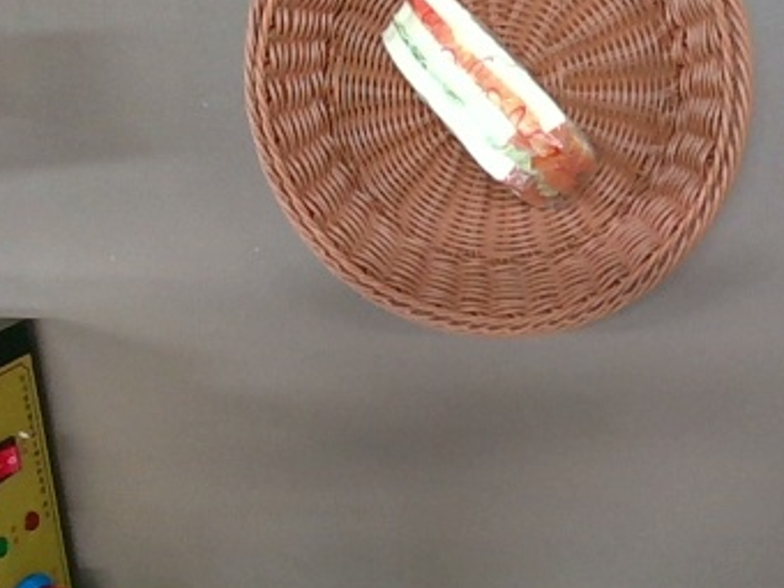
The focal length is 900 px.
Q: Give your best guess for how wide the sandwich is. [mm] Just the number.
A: 50
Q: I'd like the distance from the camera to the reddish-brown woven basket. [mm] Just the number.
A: 569
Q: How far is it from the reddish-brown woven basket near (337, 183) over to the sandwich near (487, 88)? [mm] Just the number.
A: 146
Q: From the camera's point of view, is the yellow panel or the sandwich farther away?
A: yellow panel
